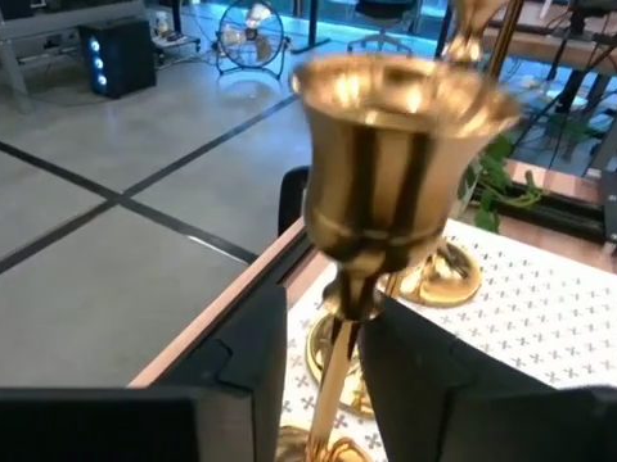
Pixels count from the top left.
Compute the norm of the vector from the gold cup at column 396, row 152 to the point at column 126, row 136. Measure in mm. About 2811 mm.
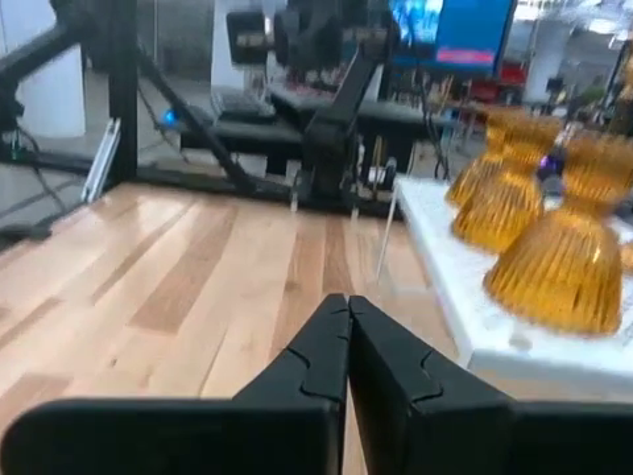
Compute the norm of the vector from the point at column 543, row 33 to the squat holders at column 562, row 257. Measure in mm. About 4254 mm.
